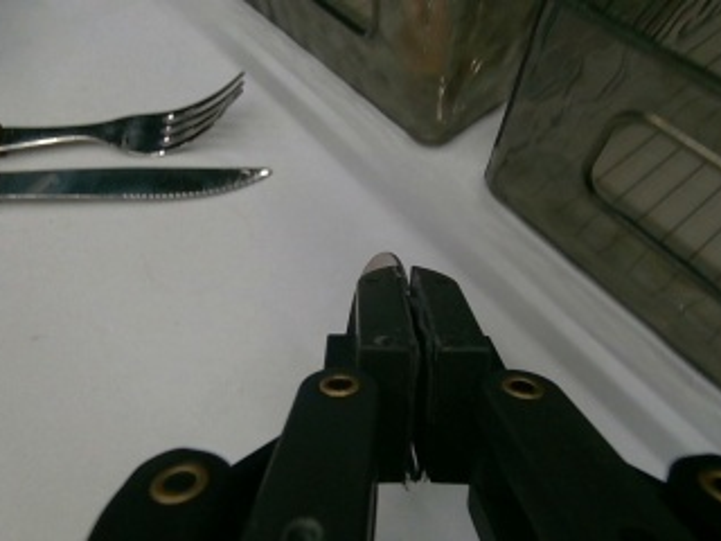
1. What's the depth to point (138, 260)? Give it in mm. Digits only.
173
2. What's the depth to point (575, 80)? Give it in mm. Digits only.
126
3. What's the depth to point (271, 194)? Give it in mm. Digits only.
186
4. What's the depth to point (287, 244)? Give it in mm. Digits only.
174
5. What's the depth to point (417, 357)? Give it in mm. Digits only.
80
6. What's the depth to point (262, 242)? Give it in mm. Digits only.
175
